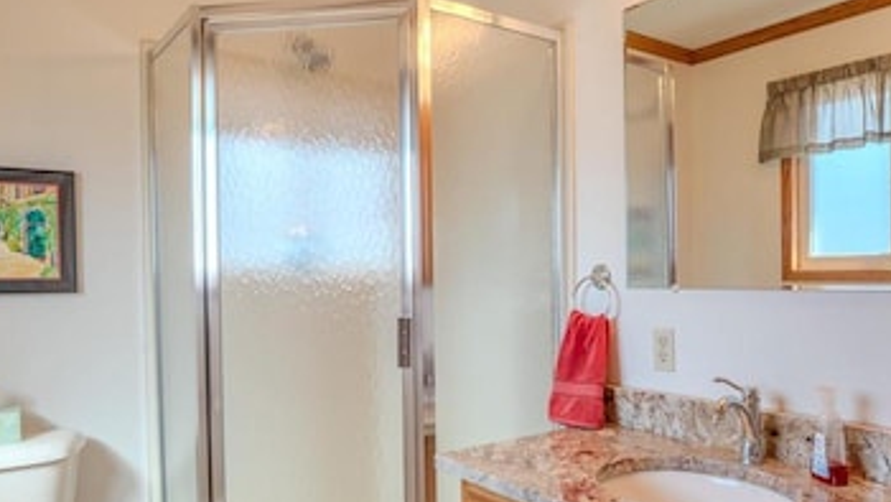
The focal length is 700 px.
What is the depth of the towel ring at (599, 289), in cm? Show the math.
Edges: (606, 264), (606, 319)
True size ~ 15.4 cm
Apparent size = 319 - 264 = 55 px
Depth = focal length * true size / apparent size = 700 * 15.4 / 55 = 196.0 cm
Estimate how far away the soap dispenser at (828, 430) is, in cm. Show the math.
Edges: (830, 386), (830, 485)
True size ~ 19.4 cm
Apparent size = 485 - 386 = 99 px
Depth = focal length * true size / apparent size = 700 * 19.4 / 99 = 137.2 cm
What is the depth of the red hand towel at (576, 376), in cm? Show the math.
Edges: (582, 311), (577, 428)
True size ~ 32.0 cm
Apparent size = sqrt((582 - 577)**2 + (428 - 311)**2) = 117 px
Depth = focal length * true size / apparent size = 700 * 32.0 / 117 = 191.5 cm
